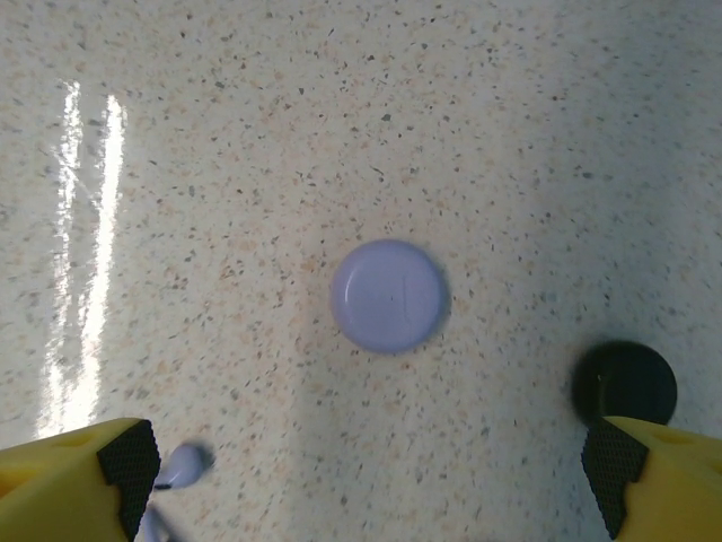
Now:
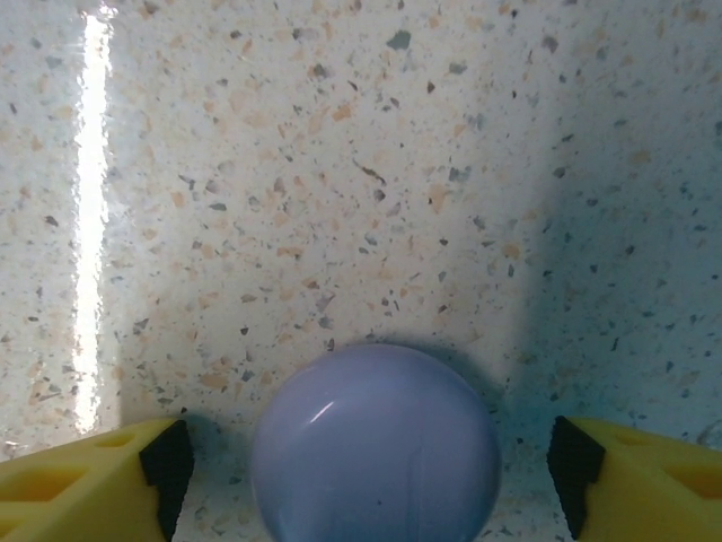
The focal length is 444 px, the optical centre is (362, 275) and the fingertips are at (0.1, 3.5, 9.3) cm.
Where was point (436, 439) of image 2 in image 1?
[413, 271]
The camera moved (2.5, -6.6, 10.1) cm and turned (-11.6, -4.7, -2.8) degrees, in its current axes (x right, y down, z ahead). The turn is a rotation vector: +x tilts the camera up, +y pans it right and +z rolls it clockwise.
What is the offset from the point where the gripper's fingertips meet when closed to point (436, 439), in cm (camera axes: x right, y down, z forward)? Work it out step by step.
Same point in image 1: (413, 271)
Lens distortion: small
With the camera's turn undone = (413, 271) rotated by (11.6, 4.7, 2.8) degrees = (454, 183)
Shift in y = 183 - 439 = -256 px
Pixels from centre = 183 - 275 = -92 px
Depth = (focal length × move down - pixels from centre × move ahead) / shift = (444 × (-6.6) - (-92) × 10.1) / (-256) = (-2930.4 - (-929.2)) / (-256) = -2001.2 / (-256) = 7.8 cm
Right of the camera = (x - centre x) × depth / focal length = (436 - 362) × 7.8 / 444 = 1.3 cm
Down from the camera = (y - centre y) × depth / focal length = (439 - 275) × 7.8 / 444 = 2.9 cm
Offset = (right, down, depth) - fingertips = (1.3, 2.9, 7.8) - (0.1, 3.5, 9.3) = (1.2, -0.6, -1.5) cm
Is that point where the fingertips would close? maybe
